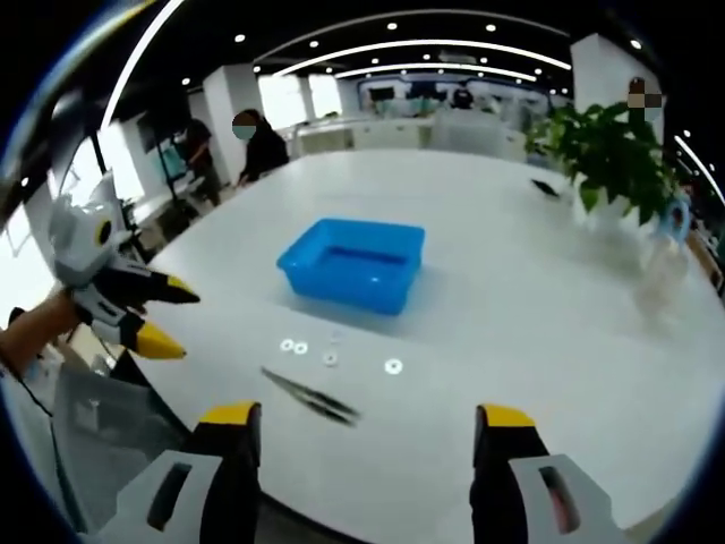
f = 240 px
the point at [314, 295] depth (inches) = 12.4
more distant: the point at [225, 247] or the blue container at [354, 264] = point at [225, 247]
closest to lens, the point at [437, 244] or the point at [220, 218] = point at [437, 244]
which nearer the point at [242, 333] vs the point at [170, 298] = point at [170, 298]
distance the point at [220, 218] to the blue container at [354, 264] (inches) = 21.6
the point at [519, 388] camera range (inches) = 7.4
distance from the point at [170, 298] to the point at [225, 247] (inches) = 12.1
